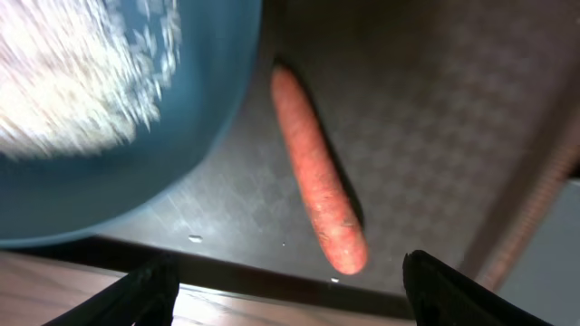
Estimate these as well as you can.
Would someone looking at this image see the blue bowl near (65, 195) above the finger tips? yes
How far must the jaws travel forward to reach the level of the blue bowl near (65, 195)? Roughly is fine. 5 centimetres
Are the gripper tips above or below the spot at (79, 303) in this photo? above
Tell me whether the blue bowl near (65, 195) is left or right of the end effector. left
